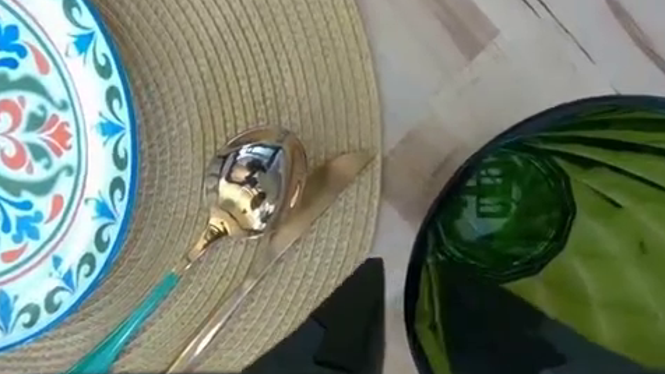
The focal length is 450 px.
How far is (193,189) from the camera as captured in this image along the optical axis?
8.14 inches

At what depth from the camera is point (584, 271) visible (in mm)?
181

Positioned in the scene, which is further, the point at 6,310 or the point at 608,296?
the point at 6,310

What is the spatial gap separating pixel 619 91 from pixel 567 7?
0.040 m

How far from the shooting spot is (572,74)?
0.179 metres

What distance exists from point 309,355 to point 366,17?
0.158 meters

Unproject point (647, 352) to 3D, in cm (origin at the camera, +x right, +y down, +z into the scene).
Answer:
(13.9, 7.3, 18.5)

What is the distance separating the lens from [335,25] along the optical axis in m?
0.189

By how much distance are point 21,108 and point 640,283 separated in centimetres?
27.4

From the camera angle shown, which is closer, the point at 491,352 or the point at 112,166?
the point at 491,352

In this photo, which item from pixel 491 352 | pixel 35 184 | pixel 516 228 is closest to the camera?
pixel 491 352

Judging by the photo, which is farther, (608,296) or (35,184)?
(35,184)

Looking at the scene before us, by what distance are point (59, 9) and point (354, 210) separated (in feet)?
0.471

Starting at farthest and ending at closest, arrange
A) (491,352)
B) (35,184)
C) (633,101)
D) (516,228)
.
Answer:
(35,184) → (516,228) → (633,101) → (491,352)

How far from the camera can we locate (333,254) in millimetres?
202

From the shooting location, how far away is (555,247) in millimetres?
182

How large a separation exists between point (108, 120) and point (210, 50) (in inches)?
2.01

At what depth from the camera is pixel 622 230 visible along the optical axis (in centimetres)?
17.2

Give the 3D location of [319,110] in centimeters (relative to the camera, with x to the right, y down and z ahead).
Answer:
(-0.5, -3.2, 19.4)

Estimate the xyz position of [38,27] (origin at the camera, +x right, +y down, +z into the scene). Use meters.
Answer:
(-0.120, -0.066, 0.200)

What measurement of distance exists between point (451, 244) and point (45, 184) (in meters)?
0.180

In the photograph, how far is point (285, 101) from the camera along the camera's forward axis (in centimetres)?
19.5

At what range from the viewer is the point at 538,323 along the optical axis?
0.223 ft
